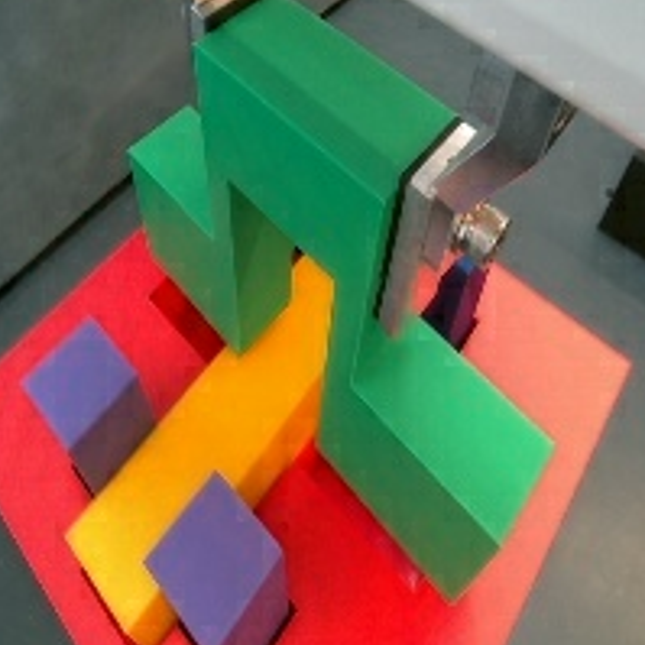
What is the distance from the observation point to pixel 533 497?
21.8cm

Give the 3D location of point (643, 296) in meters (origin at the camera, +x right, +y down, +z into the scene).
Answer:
(0.202, -0.012, 0.336)

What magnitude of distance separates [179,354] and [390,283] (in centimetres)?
14.2

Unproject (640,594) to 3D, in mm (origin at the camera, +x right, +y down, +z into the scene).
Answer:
(151, 98, 255)

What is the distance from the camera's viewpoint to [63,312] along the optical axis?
251 millimetres

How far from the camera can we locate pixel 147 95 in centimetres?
37.5

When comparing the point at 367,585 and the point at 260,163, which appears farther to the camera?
the point at 367,585

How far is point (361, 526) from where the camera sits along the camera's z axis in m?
0.210

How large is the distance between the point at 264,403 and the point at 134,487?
54mm

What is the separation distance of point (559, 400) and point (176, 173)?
18.4 cm

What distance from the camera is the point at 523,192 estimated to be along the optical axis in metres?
0.376

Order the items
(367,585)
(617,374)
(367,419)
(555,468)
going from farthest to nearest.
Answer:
(617,374) > (555,468) > (367,585) > (367,419)

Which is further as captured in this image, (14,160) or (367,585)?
(14,160)

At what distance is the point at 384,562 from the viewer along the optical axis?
204 mm

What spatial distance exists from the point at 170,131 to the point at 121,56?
0.198 meters

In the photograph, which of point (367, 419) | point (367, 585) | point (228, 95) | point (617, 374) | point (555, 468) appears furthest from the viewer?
point (617, 374)

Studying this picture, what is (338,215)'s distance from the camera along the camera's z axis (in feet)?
0.407

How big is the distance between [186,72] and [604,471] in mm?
350

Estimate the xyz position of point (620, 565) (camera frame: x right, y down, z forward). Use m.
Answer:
(0.145, 0.089, 0.260)

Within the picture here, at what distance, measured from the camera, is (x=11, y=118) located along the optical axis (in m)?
0.319

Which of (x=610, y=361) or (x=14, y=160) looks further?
(x=14, y=160)

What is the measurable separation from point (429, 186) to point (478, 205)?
11mm

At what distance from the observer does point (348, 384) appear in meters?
0.158
